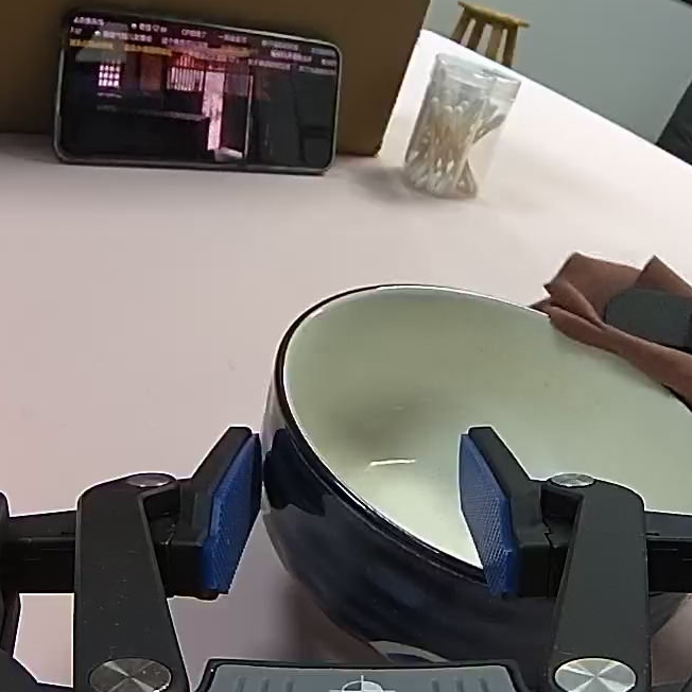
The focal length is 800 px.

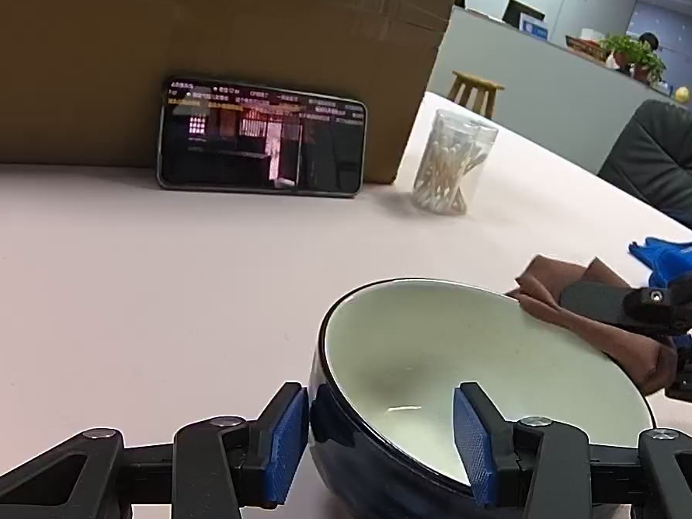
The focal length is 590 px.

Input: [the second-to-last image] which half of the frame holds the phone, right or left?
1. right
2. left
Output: 2.
